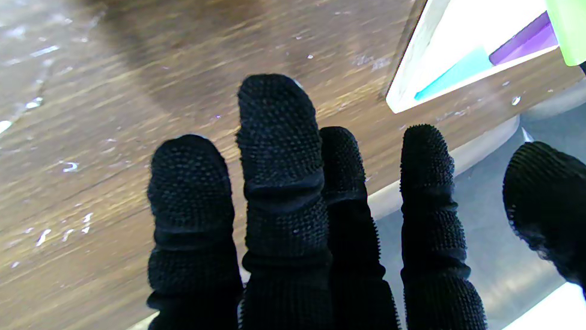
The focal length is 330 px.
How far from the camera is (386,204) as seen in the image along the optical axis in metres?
0.435

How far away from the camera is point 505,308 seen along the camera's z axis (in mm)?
390

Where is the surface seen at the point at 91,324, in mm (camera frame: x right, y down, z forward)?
(-178, 142, 317)

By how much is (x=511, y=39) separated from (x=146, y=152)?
0.212m

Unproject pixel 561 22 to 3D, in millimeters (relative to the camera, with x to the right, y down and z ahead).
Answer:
(144, -77, 158)

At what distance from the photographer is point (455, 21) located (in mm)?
141

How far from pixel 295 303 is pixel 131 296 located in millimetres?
284

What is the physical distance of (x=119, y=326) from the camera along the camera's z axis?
0.373 m

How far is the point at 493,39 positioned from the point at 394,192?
10.93 inches

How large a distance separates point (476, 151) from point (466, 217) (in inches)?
3.93

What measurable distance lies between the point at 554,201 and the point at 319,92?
119mm

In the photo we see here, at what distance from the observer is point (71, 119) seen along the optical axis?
0.115 meters

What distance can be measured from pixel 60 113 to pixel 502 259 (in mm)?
485

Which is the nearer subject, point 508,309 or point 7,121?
point 7,121

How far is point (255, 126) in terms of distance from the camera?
0.222 feet

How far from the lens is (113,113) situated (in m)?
0.120

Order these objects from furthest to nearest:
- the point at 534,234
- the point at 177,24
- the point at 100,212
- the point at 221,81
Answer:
the point at 100,212, the point at 221,81, the point at 177,24, the point at 534,234

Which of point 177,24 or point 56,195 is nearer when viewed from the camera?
point 177,24

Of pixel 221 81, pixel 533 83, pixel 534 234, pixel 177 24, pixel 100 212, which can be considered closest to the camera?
pixel 534 234

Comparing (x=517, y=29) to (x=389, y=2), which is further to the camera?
(x=517, y=29)

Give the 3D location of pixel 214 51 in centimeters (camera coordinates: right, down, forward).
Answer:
(-2.6, -3.8, 11.5)

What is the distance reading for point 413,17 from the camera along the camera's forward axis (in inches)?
5.73

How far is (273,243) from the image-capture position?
0.236ft
